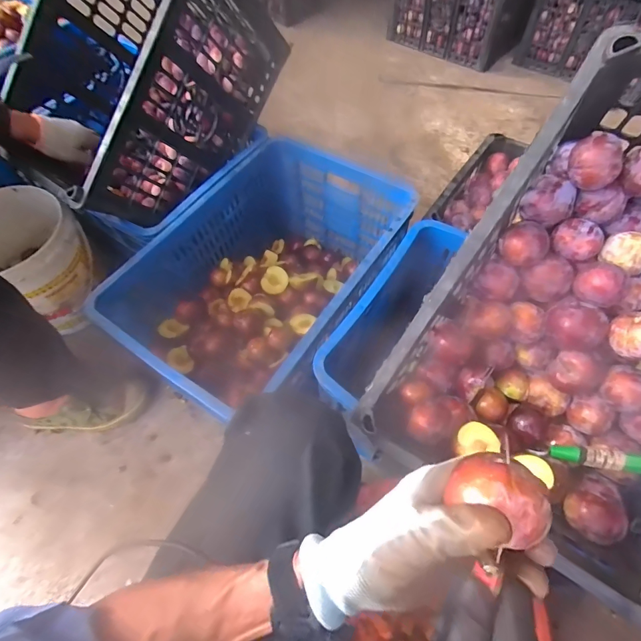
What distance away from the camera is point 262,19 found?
2.549 ft

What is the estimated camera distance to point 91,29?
2.830 ft

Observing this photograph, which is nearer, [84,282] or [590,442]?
[590,442]

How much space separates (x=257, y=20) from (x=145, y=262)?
549mm

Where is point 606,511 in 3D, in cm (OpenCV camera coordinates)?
(32.5, 21.8, 42.7)

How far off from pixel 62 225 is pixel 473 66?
5.700 feet

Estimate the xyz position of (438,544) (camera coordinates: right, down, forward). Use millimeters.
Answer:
(69, 132, 221)

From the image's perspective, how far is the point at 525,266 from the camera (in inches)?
19.23

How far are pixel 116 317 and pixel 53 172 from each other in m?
0.364

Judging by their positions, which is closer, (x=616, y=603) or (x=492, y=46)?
(x=616, y=603)

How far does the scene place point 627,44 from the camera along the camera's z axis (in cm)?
35.7

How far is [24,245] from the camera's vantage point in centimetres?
106.4

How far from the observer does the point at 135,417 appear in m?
0.857

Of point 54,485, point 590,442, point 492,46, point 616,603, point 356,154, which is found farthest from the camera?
point 492,46

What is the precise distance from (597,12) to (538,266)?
154.8cm

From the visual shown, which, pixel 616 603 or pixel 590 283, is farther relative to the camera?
pixel 590 283

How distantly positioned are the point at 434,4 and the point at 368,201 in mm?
1426

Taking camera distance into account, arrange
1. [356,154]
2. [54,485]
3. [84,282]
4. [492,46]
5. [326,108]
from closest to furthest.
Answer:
[54,485], [84,282], [356,154], [326,108], [492,46]

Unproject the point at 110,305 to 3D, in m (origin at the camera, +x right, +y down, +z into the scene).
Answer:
(-0.380, -0.027, 0.680)

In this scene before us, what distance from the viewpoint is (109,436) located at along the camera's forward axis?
847 mm

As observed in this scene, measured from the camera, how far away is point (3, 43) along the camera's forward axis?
138.9cm

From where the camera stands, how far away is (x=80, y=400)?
0.798m

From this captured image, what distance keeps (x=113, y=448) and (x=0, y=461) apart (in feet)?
0.816
